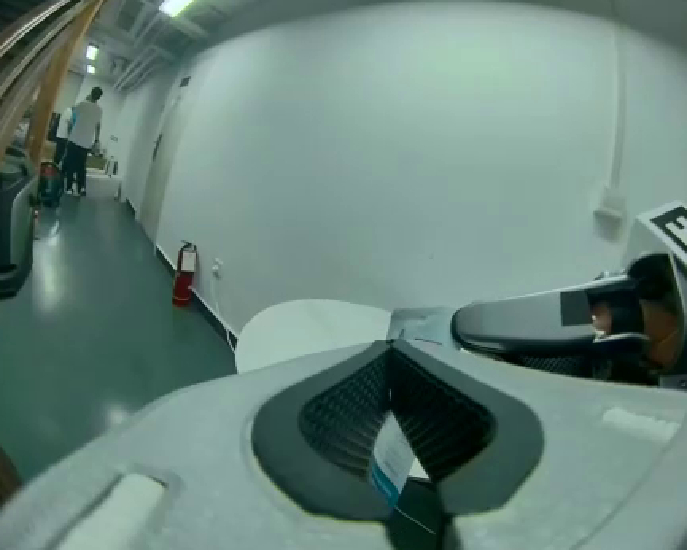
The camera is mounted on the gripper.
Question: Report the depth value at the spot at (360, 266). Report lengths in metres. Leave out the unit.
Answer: 0.989

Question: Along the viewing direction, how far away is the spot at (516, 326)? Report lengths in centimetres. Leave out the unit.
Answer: 10.7

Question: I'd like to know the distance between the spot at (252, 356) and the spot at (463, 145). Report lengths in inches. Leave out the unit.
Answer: 34.9

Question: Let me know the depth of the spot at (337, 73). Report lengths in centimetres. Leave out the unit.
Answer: 97.3

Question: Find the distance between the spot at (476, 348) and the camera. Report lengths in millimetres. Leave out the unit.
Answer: 125

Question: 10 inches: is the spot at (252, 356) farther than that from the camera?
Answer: yep

